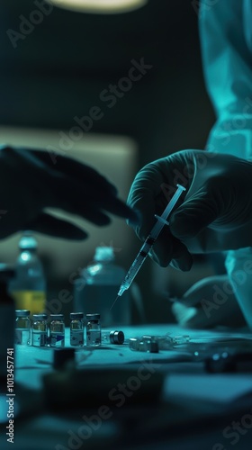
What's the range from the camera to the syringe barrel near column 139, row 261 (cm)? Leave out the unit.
104.6
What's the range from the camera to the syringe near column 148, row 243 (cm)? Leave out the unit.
101.8
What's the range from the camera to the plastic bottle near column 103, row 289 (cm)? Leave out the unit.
136.8
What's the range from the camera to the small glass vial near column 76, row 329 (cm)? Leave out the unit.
95.6
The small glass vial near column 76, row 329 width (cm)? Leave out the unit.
1.4
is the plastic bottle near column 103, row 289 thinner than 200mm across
Yes
